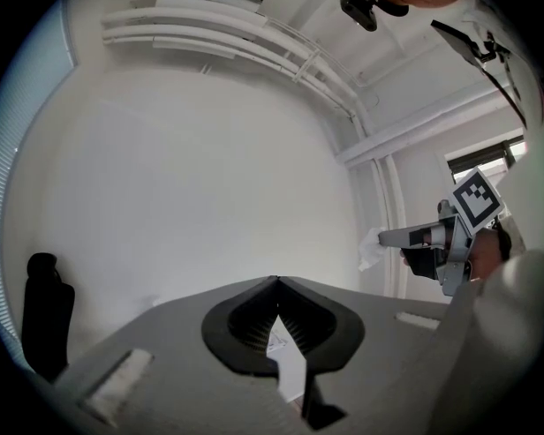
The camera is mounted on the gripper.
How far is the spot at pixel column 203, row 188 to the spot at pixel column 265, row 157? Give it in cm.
Approximately 48.6 centimetres.

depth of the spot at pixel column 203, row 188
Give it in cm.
Approximately 68.1 centimetres.

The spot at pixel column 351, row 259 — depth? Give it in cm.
Approximately 124.7 centimetres.

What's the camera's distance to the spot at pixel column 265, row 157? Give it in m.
Approximately 0.907 metres.

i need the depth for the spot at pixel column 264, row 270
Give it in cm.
Approximately 78.9 centimetres.

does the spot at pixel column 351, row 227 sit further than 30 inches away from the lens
Yes.

